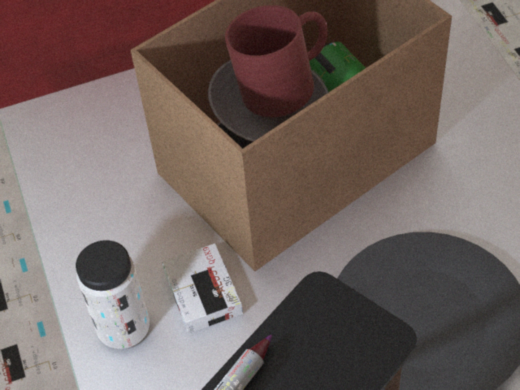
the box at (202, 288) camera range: 115.8 centimetres
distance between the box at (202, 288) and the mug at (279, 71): 26.3 centimetres
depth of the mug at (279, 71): 110.5 centimetres
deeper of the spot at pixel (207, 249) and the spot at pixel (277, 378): the spot at pixel (207, 249)
